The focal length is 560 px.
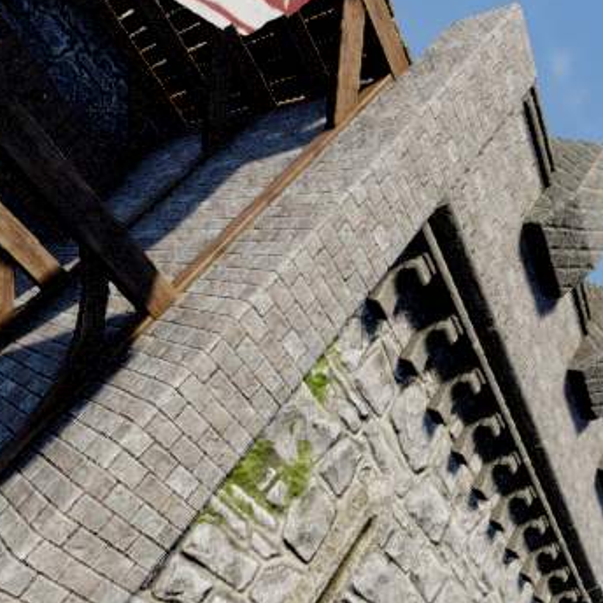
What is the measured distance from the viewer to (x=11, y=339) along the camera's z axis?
22.7 feet

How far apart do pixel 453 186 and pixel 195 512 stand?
446 centimetres

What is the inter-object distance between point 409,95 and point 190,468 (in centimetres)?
463

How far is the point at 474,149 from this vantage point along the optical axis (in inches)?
261

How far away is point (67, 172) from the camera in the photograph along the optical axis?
4.71 metres

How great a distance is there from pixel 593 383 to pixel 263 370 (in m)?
6.76

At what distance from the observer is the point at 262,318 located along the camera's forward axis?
4.79 metres

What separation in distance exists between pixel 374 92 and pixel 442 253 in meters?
2.11

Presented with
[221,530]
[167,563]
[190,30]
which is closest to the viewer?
[167,563]

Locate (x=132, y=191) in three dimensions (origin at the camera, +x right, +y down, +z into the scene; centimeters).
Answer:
(-266, -170, 938)

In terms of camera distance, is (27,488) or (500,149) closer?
(27,488)

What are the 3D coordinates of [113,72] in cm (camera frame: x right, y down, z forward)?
(-325, -394, 1052)

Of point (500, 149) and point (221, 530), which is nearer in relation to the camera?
point (221, 530)

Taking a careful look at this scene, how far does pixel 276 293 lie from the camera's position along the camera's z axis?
4.87m

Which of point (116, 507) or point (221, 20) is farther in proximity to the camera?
point (221, 20)

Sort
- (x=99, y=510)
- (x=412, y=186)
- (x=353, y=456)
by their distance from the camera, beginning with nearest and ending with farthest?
1. (x=99, y=510)
2. (x=412, y=186)
3. (x=353, y=456)

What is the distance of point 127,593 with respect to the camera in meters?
4.14

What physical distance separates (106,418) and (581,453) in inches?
349

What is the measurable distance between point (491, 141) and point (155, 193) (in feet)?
15.2

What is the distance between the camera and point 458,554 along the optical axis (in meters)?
8.26

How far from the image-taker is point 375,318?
6450mm

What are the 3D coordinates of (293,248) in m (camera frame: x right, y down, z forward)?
(-0.05, -0.45, 5.01)

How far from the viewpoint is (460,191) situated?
257 inches
